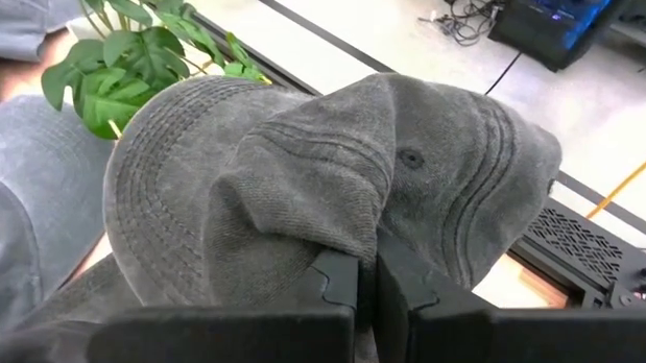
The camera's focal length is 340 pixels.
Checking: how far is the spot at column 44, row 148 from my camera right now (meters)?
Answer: Approximately 0.248 m
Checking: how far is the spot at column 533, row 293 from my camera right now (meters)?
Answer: Approximately 0.264 m
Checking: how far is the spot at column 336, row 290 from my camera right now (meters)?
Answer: Approximately 0.064 m
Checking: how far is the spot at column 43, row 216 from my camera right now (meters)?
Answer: Approximately 0.231 m
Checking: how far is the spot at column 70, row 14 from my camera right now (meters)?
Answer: Approximately 0.365 m
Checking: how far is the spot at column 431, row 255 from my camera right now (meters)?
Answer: Approximately 0.107 m
